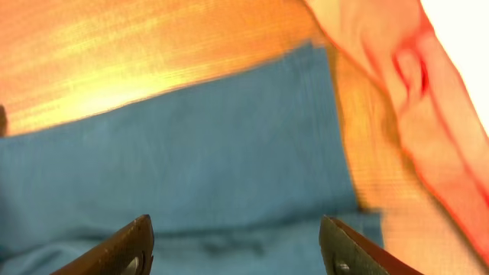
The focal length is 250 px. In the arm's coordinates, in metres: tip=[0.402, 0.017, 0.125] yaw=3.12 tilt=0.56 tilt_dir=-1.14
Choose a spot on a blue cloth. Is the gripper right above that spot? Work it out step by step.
Blue cloth: pixel (216, 156)
Going straight down, the gripper lands at: (282, 185)
Gap right in the image ~ -0.065 m
Gap up in the image ~ 0.025 m
Image right, in the arm's axes = (cos(yaw), sin(yaw)) = (cos(3.12), sin(3.12)) = (-1.000, 0.022)
Image up, in the arm's axes = (-sin(yaw), cos(yaw)) = (-0.022, -1.000)
Move = gap right * image right + gap up * image up = -0.065 * (-1.000, 0.022) + 0.025 * (-0.022, -1.000) = (0.064, -0.026) m
New position = tip + move = (0.402, 0.017) + (0.064, -0.026) = (0.466, -0.009) m
Length of the move = sqrt(0.064**2 + (-0.026)**2) = 0.069 m
Lined up (within 0.02 m)? 0.069 >= 0.02, so no
